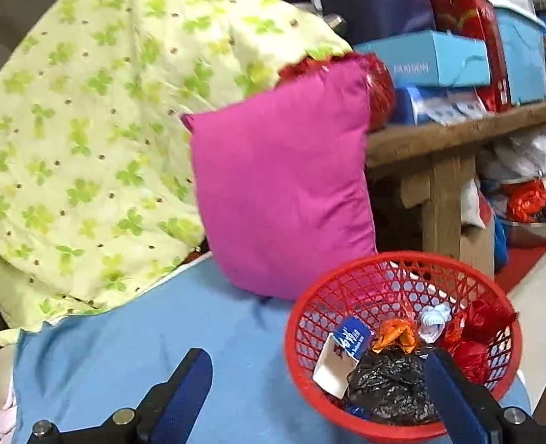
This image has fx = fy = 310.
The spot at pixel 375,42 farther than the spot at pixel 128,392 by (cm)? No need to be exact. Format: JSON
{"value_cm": 12}
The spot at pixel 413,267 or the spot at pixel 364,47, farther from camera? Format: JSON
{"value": "spot at pixel 364,47"}
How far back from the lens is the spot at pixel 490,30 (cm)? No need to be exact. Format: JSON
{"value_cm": 52}
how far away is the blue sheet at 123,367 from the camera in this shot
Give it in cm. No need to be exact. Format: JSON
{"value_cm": 54}
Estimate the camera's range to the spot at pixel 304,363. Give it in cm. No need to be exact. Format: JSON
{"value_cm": 30}
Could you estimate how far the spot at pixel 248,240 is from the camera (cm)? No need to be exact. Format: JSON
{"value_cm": 51}
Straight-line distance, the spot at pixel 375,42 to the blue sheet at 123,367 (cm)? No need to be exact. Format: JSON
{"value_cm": 87}
